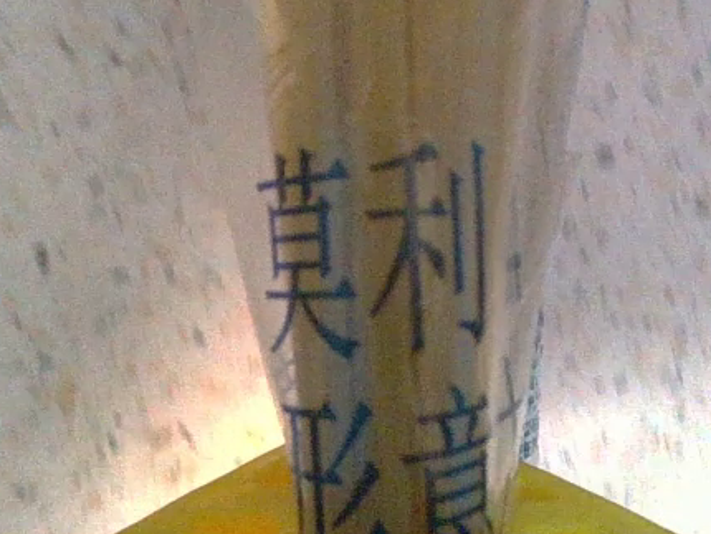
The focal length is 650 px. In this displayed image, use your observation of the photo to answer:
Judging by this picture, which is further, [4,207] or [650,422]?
[650,422]

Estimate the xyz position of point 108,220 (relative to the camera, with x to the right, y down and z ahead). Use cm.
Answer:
(-4.2, -0.8, 11.2)

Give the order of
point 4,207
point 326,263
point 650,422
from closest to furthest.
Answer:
point 326,263
point 4,207
point 650,422

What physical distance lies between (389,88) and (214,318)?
0.255ft

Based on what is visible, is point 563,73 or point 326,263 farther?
point 563,73

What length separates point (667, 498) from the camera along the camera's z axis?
135 millimetres

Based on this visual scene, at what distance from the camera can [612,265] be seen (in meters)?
0.126

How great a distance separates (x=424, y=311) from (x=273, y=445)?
8.0 centimetres

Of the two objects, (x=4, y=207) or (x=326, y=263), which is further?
(x=4, y=207)

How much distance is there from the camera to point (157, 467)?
12.0cm

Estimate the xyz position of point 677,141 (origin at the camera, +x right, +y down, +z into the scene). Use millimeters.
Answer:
(64, -25, 124)

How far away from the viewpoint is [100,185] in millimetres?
111

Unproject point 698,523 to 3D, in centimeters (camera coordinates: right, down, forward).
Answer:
(7.6, 5.7, 13.7)

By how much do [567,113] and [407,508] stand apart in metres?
0.090

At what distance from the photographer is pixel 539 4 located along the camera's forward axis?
0.373 feet

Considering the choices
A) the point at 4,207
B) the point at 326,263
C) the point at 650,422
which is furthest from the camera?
the point at 650,422

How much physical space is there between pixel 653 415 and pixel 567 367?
0.023 m

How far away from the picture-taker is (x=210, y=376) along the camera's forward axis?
0.389 feet

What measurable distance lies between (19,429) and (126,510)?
0.078ft

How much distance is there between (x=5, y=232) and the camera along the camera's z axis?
0.111 m

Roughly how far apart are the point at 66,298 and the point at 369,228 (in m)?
0.082

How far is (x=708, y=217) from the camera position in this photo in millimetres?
127

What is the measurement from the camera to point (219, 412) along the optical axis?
120 mm
